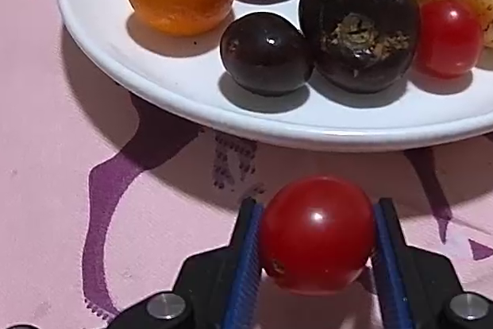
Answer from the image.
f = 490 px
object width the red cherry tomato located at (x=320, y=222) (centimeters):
3
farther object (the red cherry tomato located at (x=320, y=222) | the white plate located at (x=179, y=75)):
white plate
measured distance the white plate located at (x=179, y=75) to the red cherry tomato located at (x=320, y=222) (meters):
0.10
